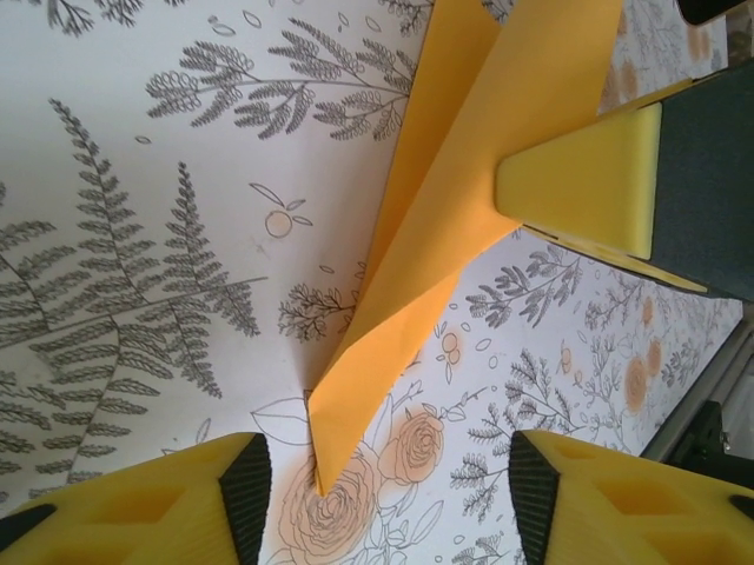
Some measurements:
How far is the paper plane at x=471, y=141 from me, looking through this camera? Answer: 0.124m
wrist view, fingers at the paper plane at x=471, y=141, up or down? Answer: Up
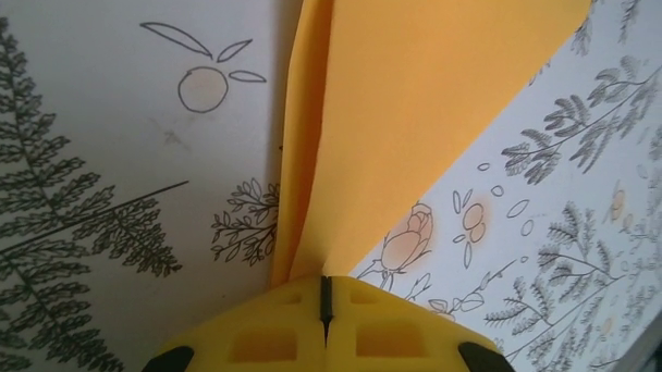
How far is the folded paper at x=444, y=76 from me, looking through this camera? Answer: 0.103m
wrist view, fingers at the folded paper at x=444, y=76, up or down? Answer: Up
